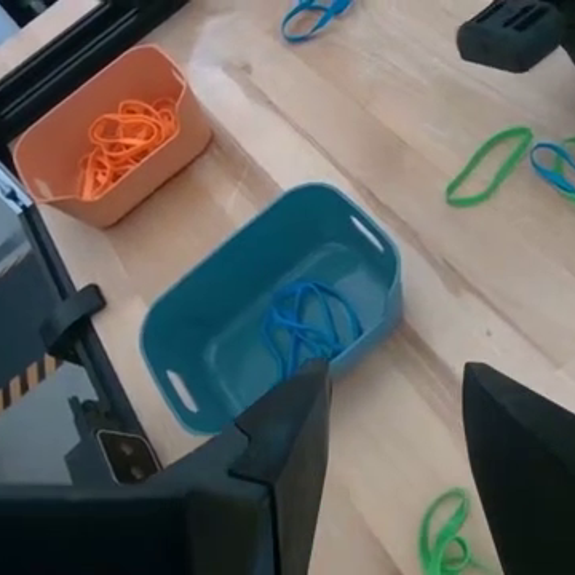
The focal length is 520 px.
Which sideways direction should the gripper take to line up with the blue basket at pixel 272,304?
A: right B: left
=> B
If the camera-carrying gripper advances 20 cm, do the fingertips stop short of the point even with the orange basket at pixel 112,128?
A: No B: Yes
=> B
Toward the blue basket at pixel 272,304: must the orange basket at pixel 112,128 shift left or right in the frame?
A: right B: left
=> A
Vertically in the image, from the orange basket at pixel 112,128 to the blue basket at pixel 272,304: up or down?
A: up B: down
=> B
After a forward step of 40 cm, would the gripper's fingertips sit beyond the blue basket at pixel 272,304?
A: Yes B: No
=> A
